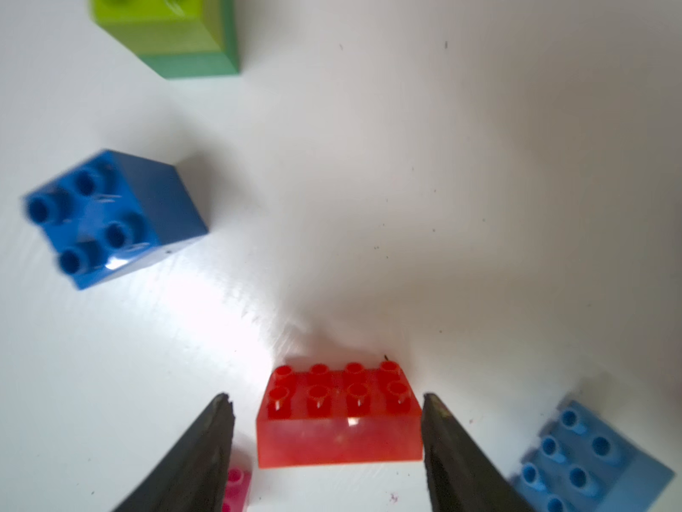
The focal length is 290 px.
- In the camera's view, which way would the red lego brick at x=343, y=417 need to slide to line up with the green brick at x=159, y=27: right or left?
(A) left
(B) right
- (A) left
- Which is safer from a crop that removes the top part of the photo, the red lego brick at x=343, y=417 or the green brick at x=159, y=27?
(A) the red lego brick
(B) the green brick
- (A) the red lego brick
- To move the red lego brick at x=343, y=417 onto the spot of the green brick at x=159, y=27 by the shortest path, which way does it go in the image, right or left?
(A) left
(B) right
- (A) left
